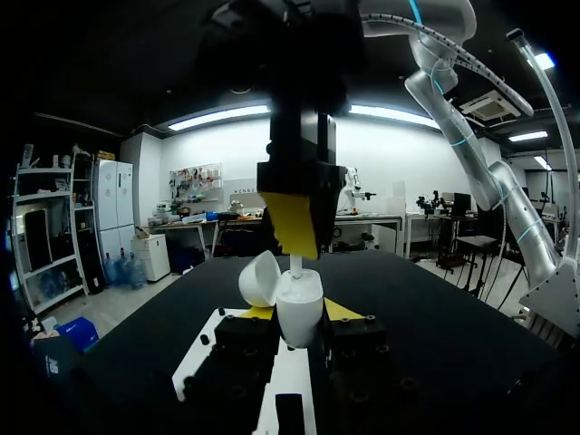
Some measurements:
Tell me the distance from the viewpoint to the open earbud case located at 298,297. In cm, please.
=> Approximately 10cm.
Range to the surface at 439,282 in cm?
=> Approximately 36cm.
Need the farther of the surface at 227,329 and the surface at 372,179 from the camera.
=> The surface at 372,179.
